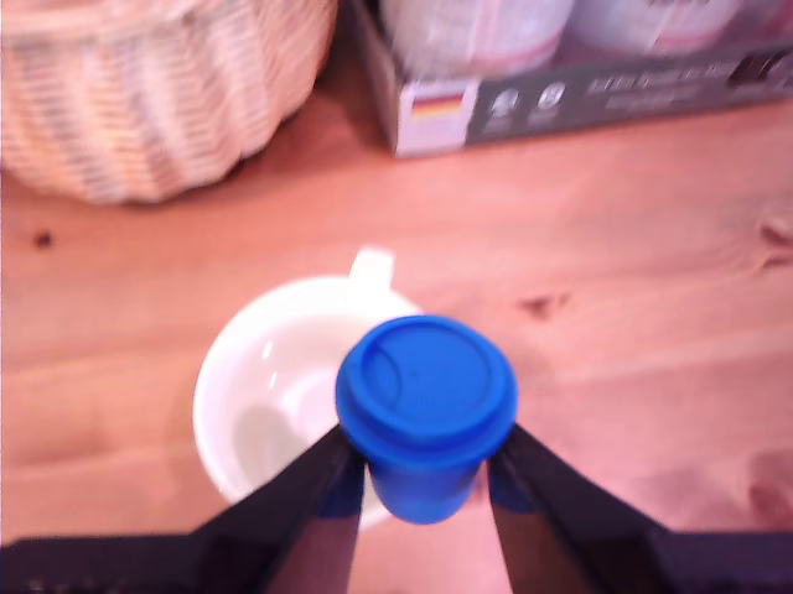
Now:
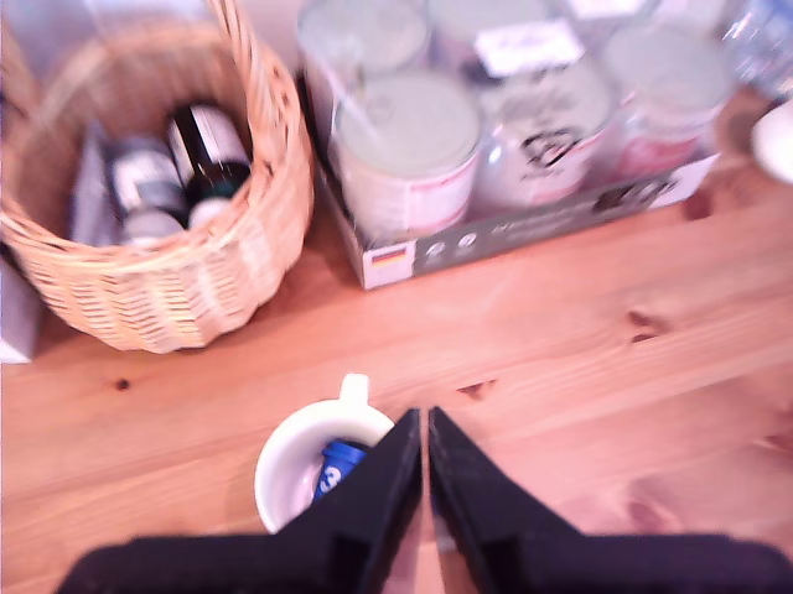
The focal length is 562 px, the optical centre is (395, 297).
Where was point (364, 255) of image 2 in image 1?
[403, 95]
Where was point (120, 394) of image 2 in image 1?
[38, 253]
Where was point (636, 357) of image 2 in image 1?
[769, 287]
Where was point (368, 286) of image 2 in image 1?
[402, 149]
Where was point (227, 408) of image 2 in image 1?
[186, 291]
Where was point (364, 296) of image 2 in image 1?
[395, 166]
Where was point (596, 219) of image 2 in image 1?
[726, 99]
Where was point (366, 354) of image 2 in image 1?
[389, 242]
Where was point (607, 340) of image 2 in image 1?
[730, 261]
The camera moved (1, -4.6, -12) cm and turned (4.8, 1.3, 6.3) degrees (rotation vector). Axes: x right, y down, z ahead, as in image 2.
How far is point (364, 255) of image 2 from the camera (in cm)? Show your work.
In image 1: (403, 95)
Lens distortion: small
With the camera's turn undone = (403, 95) rotated by (-4.8, -1.3, -6.3) degrees = (371, 148)
Shift in y = 148 - 255 = -107 px
Pixels from centre = 148 - 297 = -149 px
Depth = (focal length * move down - pixels from centre * move ahead) / shift = (562 * (-4.6) - (-149) * (-12)) / (-107) = (-2585.2 - 1788) / (-107) = -4373.2 / (-107) = 40.9 cm
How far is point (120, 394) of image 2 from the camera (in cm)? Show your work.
In image 1: (38, 253)
Lens distortion: small
With the camera's turn undone = (38, 253) rotated by (-4.8, -1.3, -6.3) degrees = (20, 340)
Shift in x = 20 - 120 = -100 px
Pixels from centre = 20 - 395 = -375 px
Depth = (focal length * move right - pixels from centre * move ahead) / shift = (562 * 1 - (-375) * (-12)) / (-100) = (562 - 4500) / (-100) = -3938 / (-100) = 39.4 cm
